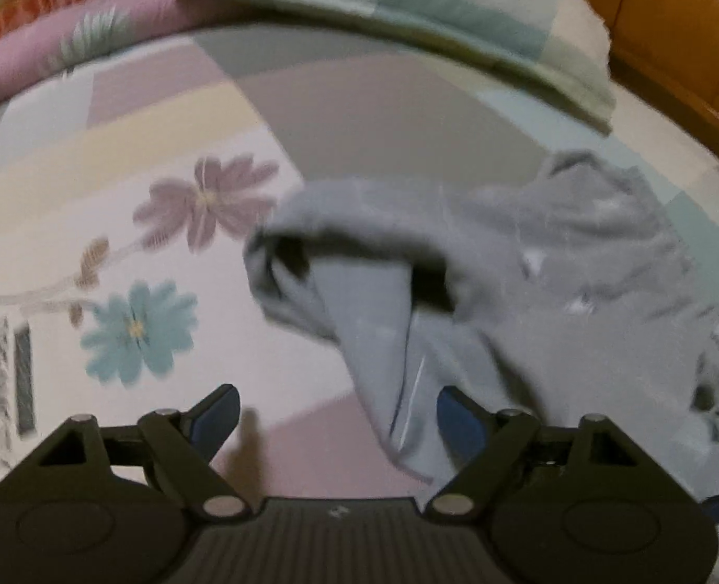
(1) What's the camera's distance to the surface at (68,249)? I need it in cm. Number only.
Solution: 21.7
(2) The surface at (253,149) closer than the surface at (66,384)?
Solution: Nope.
(3) How far away does the surface at (500,302) sit from the point where this was shot? I need it in cm. Number only.
Solution: 17.7
(4) Using depth, how far is the surface at (254,346) from the surface at (343,165)? I need it in cm. Number only.
Solution: 16.0
(5) Measure how far the surface at (500,302) and the surface at (606,139) are from each other. I need it in cm. Number only.
Solution: 36.8
(6) Of the surface at (606,139) and the surface at (254,346), which is a longer way from the camera?
Solution: surface at (606,139)
(7) Guess how far the surface at (343,165) is from the lens. I need it in cm. Number only.
Solution: 28.3
